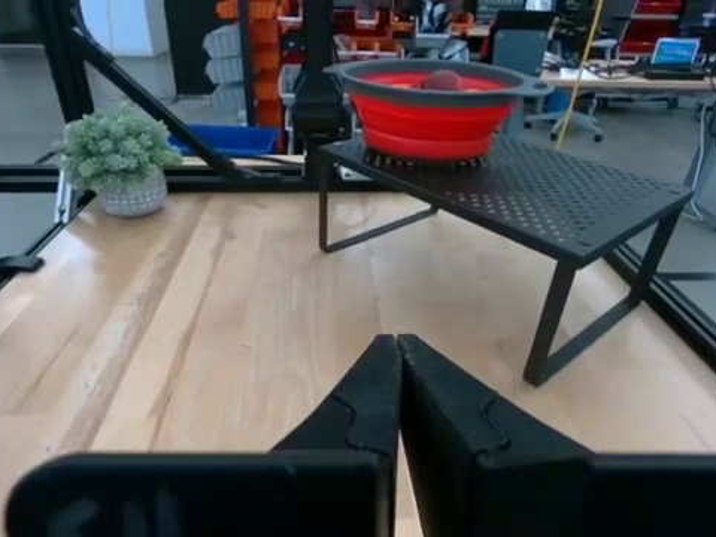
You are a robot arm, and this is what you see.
Hey, which is nearer the camera, the spot at pixel (607, 73) or the bowl at (431, 97)? Answer: The bowl at (431, 97) is closer to the camera.
Give me the difference in range between the spot at pixel (285, 76) and the black perforated stand at (522, 188), the first being farther. Answer: Depth difference is 1.96 m.
The spot at pixel (366, 111) or the spot at pixel (149, 52), farther from camera? Answer: My answer is the spot at pixel (149, 52).
distance from camera to the spot at pixel (26, 73)? Answer: About 5.02 m from the camera.
Distance of the spot at pixel (697, 78) from the lens? Answer: Close to 2.33 m.
What's the range from the camera to the spot at pixel (463, 109)? Answer: The camera is 0.44 m from the spot at pixel (463, 109).
